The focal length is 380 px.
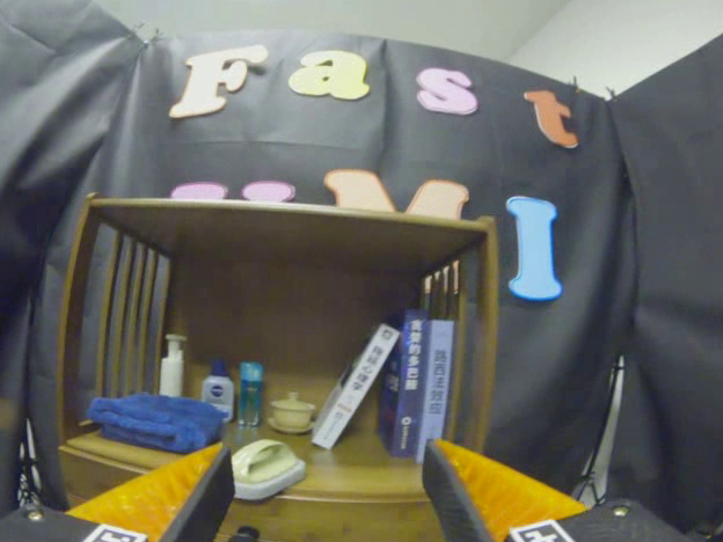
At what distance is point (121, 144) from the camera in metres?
0.844

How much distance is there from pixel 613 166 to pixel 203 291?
124.2cm

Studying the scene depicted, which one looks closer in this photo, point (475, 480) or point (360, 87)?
point (475, 480)

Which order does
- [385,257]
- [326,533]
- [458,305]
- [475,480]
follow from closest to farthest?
[475,480], [326,533], [458,305], [385,257]

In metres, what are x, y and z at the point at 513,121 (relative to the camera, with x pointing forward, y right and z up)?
(1.024, 0.474, 0.539)

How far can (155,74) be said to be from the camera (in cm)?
93.5

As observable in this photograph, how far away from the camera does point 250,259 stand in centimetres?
73.4

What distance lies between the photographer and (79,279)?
403 millimetres

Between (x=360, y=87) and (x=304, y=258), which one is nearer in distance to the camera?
(x=304, y=258)

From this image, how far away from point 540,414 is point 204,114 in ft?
4.214

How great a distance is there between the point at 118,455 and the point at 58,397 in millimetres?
120

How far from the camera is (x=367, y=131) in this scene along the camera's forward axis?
3.156 ft

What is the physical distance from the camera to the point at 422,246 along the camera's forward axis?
1.883ft

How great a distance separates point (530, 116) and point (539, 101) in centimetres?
11.6

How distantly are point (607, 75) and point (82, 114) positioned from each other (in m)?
1.777

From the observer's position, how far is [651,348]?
2.597 feet

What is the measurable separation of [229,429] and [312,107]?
0.939 meters

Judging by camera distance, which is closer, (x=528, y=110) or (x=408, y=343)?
(x=408, y=343)

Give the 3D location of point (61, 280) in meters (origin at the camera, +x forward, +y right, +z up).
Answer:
(0.689, -0.700, -0.008)

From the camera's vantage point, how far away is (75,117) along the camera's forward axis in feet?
2.404

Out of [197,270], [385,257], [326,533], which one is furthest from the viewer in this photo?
[197,270]

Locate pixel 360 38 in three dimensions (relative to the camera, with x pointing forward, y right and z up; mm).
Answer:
(1082, 16, 932)

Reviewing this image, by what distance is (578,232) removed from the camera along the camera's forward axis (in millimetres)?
931
